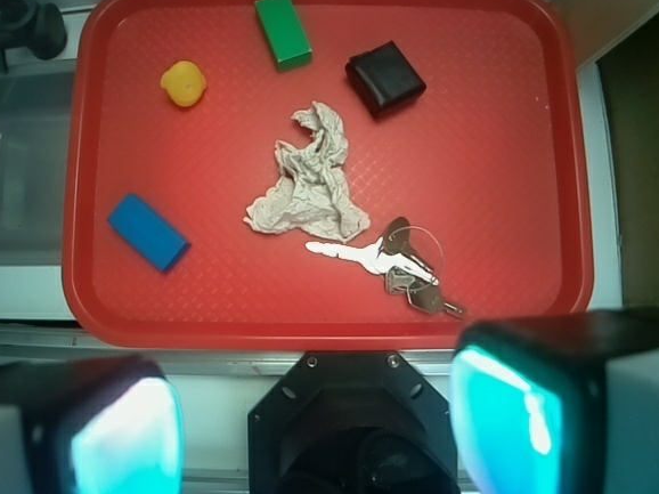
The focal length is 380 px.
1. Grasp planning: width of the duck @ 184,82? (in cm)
3.1 centimeters
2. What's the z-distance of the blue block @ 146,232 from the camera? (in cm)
27.6 centimeters
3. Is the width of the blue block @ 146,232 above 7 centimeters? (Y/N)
N
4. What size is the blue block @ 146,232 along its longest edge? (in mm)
61 millimeters
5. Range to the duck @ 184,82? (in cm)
27.7 centimeters
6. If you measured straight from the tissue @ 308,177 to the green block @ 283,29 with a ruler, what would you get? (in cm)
12.6 centimeters
